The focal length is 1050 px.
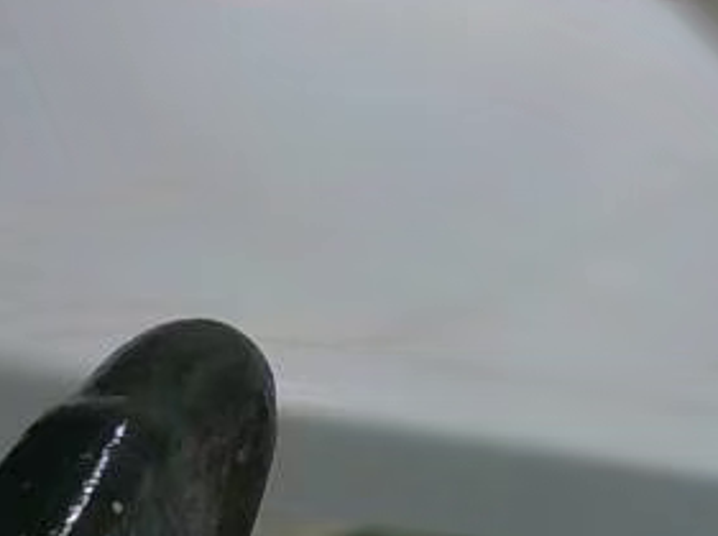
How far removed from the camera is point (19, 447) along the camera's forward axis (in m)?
0.076

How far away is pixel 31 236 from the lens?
0.348m

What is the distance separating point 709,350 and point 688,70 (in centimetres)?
46.2

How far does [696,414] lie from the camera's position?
0.322 m

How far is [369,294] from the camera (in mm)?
354

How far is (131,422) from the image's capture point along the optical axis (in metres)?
0.078

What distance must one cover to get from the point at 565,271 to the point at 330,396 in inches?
5.58

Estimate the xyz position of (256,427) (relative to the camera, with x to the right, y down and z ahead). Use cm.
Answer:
(-0.9, 1.5, 9.8)

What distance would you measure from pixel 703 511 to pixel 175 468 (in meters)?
0.259

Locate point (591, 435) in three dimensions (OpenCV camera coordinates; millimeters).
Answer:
(69, 50, 301)

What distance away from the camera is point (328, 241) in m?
0.385

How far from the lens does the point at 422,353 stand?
12.81 inches

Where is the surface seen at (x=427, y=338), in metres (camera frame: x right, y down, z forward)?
(0.023, 0.023, 0.334)

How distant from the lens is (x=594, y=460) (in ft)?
0.965

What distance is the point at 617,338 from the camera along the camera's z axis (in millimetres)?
359
